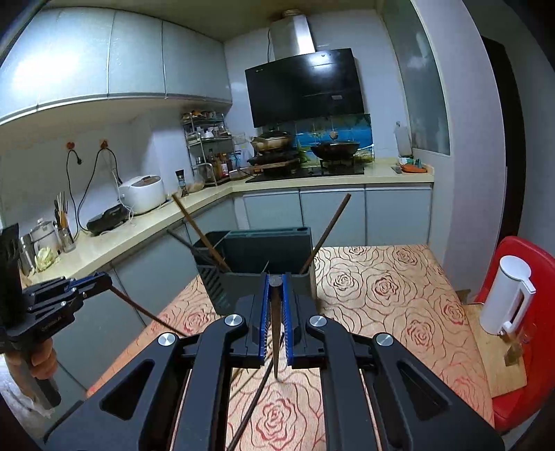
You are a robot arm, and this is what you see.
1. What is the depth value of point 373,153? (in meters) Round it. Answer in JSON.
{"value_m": 1.41}
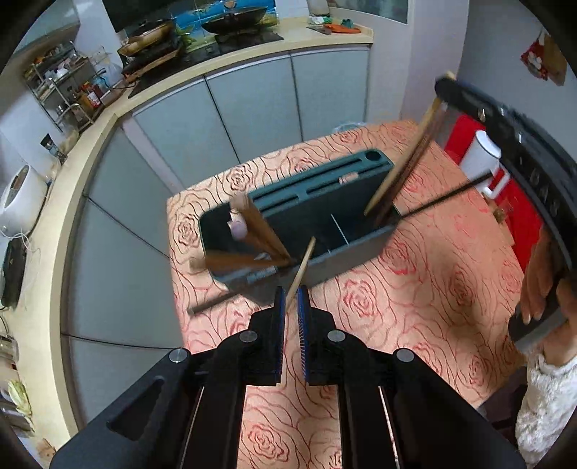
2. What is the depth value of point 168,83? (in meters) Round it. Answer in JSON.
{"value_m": 0.64}
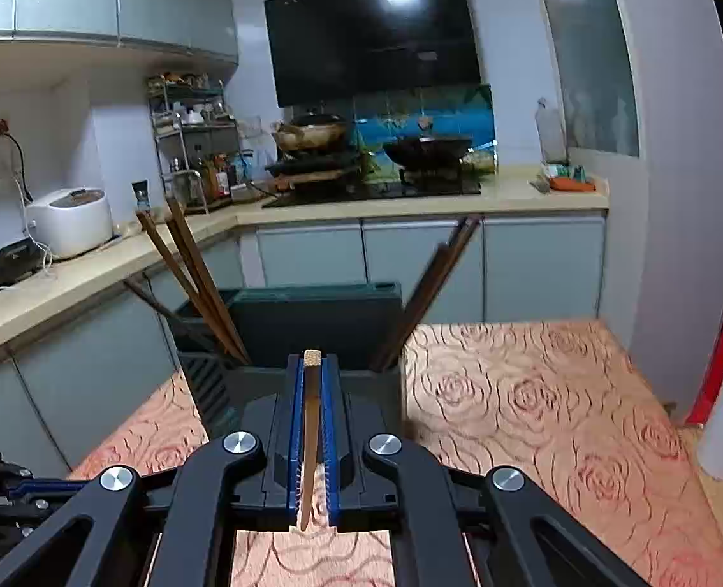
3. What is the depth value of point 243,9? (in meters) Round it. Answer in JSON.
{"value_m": 1.45}
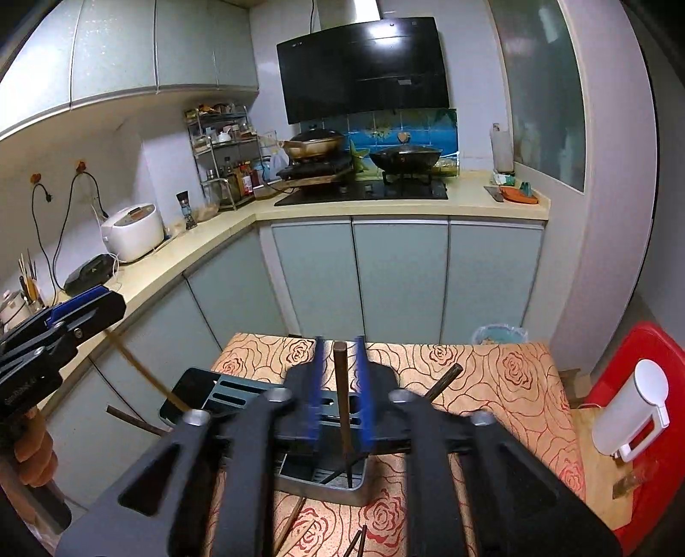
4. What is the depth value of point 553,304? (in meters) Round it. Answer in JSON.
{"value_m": 0.67}
